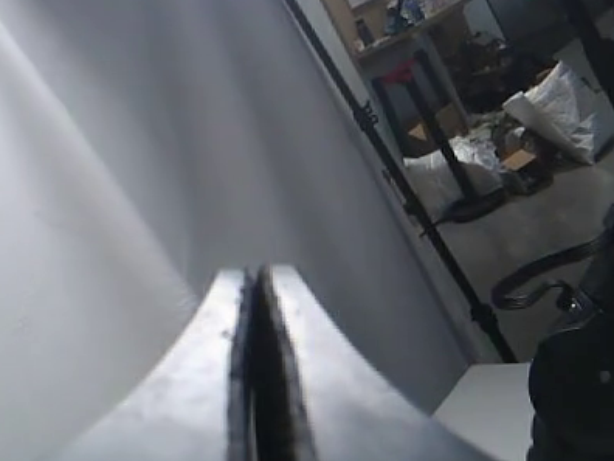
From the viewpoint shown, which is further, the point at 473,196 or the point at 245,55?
the point at 473,196

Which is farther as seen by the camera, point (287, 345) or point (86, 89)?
point (86, 89)

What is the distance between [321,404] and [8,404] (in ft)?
2.794

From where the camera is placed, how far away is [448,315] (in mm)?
1247

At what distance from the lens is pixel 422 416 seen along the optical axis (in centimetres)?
7.8

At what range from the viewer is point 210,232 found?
1055 millimetres

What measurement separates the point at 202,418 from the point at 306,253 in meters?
1.052

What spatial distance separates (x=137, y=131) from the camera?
1019 mm

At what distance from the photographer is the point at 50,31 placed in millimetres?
970

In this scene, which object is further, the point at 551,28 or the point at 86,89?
the point at 551,28

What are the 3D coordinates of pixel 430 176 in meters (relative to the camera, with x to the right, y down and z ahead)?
(0.631, -0.282, 3.975)

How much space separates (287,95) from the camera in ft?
3.819

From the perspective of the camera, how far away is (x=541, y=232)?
3.237 meters

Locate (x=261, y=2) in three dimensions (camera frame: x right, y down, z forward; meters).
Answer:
(-0.071, -0.358, 1.171)

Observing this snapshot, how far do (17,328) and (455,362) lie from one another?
0.667 m

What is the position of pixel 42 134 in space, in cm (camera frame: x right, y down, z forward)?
(-33.1, -11.9, 93.1)

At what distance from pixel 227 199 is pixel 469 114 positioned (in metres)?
3.434

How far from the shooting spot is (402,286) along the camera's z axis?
47.42 inches

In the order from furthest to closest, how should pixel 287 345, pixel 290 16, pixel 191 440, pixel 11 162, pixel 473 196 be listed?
1. pixel 473 196
2. pixel 290 16
3. pixel 11 162
4. pixel 287 345
5. pixel 191 440

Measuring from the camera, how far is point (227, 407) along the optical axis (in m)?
0.078

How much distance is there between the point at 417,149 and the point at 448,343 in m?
2.989

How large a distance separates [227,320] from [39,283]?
33.49 inches

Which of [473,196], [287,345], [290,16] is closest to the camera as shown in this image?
[287,345]
